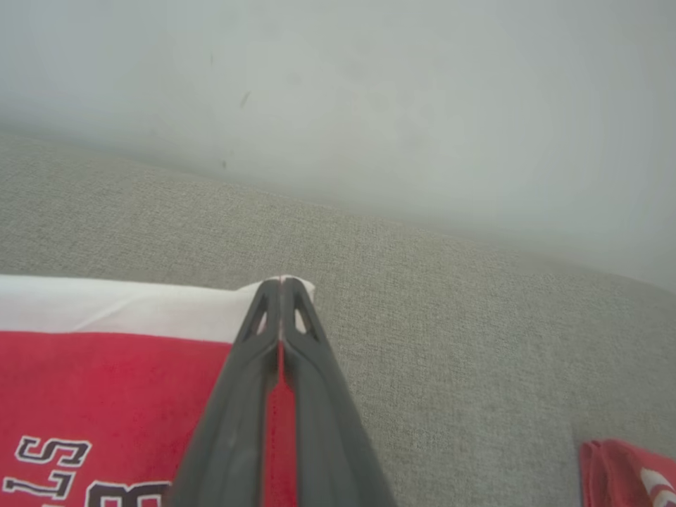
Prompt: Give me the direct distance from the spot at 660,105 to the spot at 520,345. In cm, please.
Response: 26 cm

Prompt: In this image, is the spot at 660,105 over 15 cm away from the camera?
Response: yes

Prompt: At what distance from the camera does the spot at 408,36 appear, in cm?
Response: 31 cm

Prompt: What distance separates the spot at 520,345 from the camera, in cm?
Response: 23 cm

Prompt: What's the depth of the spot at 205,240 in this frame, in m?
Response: 0.23 m

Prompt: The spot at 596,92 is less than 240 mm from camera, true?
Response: no

